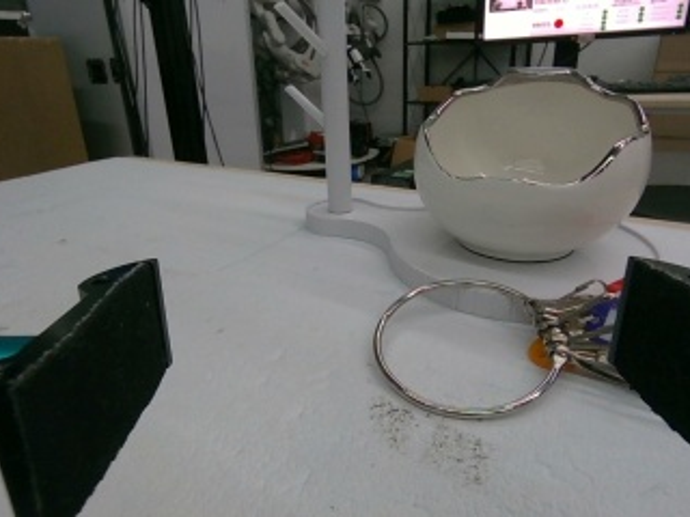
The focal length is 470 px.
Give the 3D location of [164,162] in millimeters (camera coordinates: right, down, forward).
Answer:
(-266, -142, 687)

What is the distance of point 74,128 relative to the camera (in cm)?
160.5

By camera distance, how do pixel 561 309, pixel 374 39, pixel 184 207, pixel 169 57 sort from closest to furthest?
pixel 561 309, pixel 184 207, pixel 169 57, pixel 374 39

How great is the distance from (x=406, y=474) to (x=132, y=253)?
280 millimetres

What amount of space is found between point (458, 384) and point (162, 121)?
54.15 inches

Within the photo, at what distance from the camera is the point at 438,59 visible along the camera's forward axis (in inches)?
109.38

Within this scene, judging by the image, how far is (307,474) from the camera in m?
0.162

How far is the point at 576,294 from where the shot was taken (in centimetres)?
23.0

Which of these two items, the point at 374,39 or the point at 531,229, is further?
the point at 374,39

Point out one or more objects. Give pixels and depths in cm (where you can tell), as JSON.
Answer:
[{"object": "silver key ring", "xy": [468, 347]}, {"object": "upright peg post", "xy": [335, 104], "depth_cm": 35.0}, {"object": "white egg-shaped bowl", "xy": [531, 166], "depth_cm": 33.1}]

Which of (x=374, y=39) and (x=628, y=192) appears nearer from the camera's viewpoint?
(x=628, y=192)

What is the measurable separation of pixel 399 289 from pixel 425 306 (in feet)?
0.079

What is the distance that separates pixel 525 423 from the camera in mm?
182

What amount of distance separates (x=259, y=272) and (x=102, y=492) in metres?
0.176

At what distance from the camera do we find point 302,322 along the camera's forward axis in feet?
0.843

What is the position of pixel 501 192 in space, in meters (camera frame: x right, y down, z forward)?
(0.082, -0.035, 0.248)

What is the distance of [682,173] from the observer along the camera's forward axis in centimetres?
165.4

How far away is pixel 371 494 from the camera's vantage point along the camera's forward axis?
15.4cm
